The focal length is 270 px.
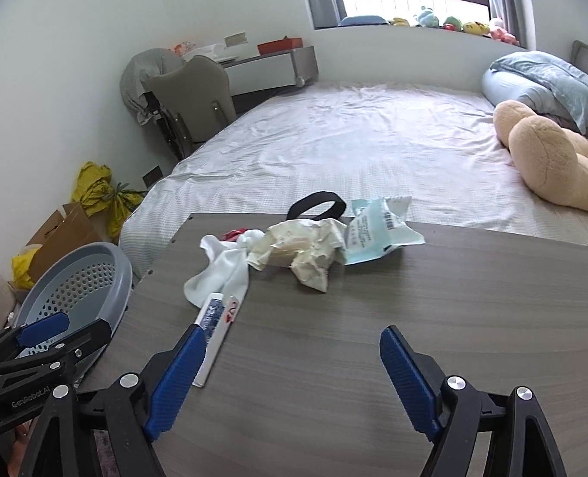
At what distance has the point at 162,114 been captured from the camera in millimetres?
1295

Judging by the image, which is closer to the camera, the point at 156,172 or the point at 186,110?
the point at 186,110

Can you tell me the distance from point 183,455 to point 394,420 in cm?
16.0

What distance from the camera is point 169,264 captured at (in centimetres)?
30.6

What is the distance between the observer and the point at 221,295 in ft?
0.770

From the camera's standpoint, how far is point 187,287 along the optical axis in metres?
0.248

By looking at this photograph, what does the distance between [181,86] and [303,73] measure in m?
0.638

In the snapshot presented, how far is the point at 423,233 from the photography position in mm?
261

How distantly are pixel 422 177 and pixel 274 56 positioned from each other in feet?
3.499

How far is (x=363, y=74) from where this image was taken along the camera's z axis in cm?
140.3

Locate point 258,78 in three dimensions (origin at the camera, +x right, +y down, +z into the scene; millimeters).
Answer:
(-190, -866, 1226)

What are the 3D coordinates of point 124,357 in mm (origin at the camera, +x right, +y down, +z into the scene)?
(-176, 120, 211)

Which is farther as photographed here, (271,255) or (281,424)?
(271,255)

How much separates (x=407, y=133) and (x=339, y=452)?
794 mm

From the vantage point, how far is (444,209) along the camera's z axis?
1.395ft

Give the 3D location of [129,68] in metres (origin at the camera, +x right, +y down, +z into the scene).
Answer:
(-0.973, -1.050, 1.109)

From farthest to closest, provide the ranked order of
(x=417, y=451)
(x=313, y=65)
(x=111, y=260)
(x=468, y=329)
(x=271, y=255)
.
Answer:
(x=313, y=65) > (x=111, y=260) > (x=271, y=255) > (x=468, y=329) > (x=417, y=451)

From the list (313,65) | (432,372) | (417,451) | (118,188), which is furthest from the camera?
(313,65)

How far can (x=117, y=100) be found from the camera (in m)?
1.197

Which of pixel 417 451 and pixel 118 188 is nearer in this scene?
pixel 417 451

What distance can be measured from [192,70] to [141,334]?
3.921ft

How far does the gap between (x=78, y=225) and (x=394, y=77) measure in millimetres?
1874

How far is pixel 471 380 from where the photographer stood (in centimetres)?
14.2
